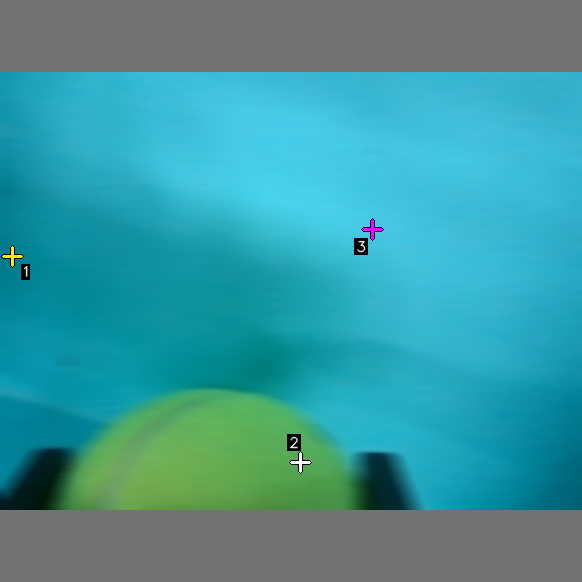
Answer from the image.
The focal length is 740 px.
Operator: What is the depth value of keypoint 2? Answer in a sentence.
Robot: Keypoint 2 lies at roughly 14 centimetres from the camera.
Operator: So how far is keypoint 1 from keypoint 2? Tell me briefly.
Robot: Straight-line distance, keypoint 1 to keypoint 2: 9 centimetres.
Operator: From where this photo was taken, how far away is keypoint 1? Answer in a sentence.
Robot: The z-distance from the camera to keypoint 1 is 18 centimetres.
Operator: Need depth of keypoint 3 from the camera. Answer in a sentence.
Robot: From where the picture was taken, keypoint 3 is about 17 centimetres away.
